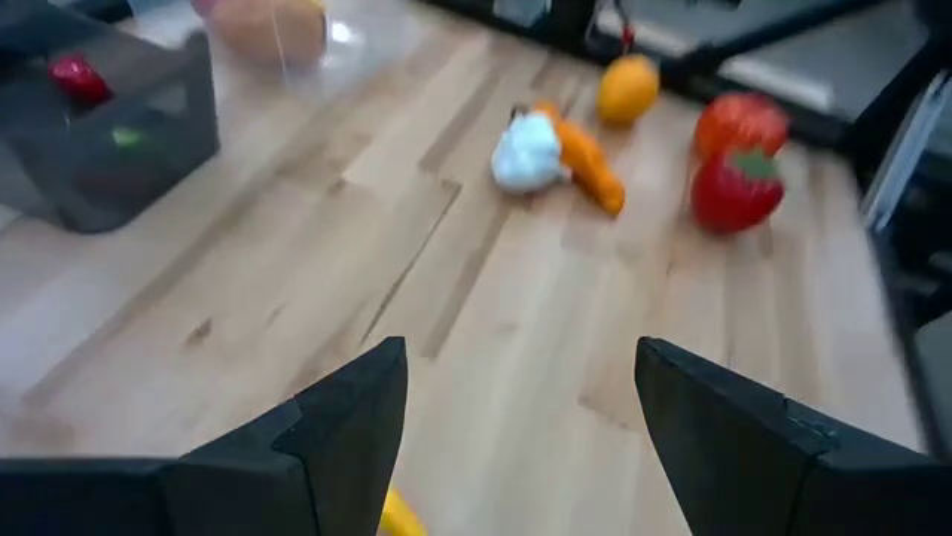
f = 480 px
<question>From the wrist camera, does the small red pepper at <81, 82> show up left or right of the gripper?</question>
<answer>Left.</answer>
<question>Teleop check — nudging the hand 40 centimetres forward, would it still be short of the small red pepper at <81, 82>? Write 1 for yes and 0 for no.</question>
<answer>0</answer>
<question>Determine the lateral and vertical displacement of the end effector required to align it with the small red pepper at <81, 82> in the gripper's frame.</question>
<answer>30.3 centimetres to the left; 6.7 centimetres up.</answer>
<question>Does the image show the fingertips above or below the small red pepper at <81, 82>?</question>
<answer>Below.</answer>
